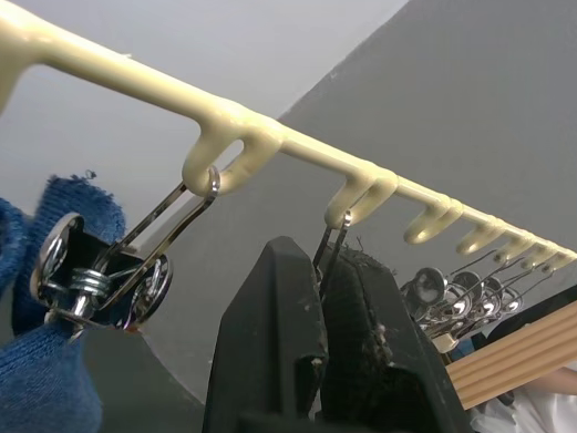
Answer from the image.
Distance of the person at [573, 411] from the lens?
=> 94.8 centimetres
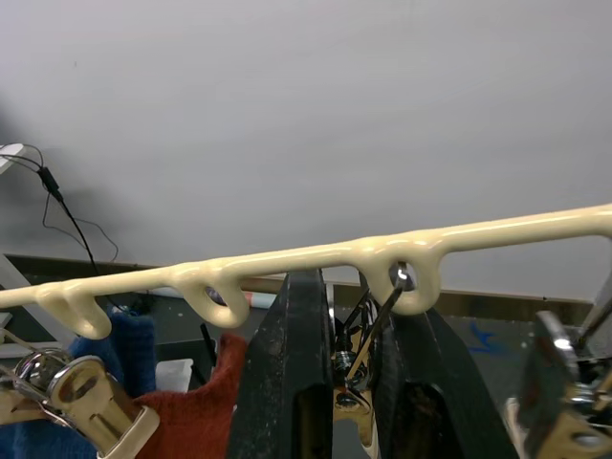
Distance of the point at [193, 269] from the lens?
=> 7.5 centimetres
